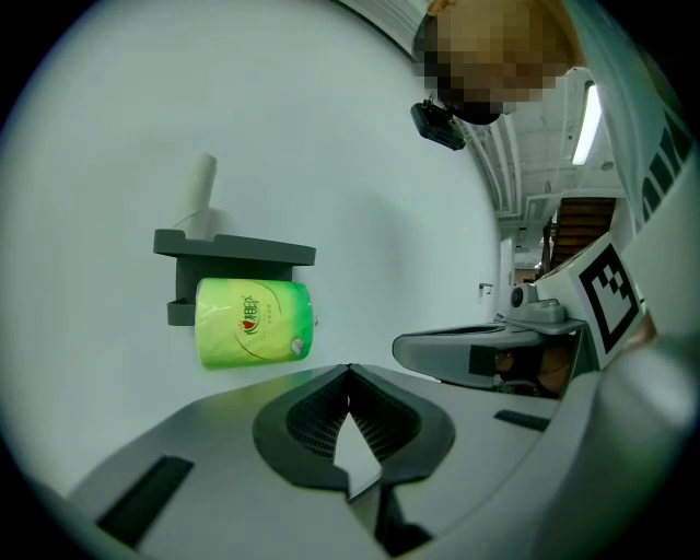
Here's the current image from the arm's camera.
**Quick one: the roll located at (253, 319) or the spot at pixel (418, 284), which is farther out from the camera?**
The spot at pixel (418, 284), it's more distant.

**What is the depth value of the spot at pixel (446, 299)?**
0.674 meters or so.

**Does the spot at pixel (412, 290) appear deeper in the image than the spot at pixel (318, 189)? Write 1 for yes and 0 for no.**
1

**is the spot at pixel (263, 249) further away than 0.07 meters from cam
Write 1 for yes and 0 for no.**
1

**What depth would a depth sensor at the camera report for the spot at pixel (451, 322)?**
I'd estimate 0.747 meters.

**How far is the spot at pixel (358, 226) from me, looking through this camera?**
Somewhere near 0.329 meters.

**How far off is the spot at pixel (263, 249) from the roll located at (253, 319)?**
They're about 0.067 meters apart.

